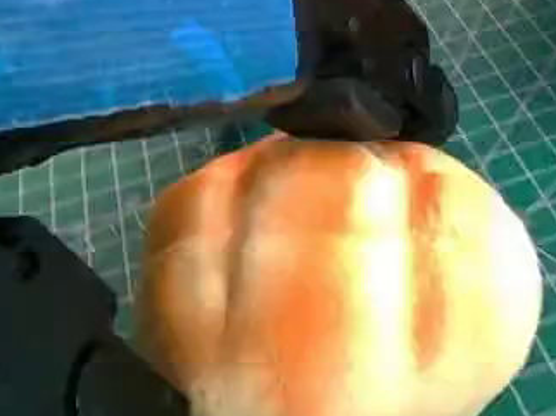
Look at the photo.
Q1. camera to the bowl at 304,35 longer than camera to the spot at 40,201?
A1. bowl not found

Q2. how far away is the spot at 275,382 from the spot at 259,365
Measure in centimeters.
A2. 0.3

Q3. Find which of the spot at 518,16 and the roll at 341,302 lies farther from the camera.
A3. spot at 518,16

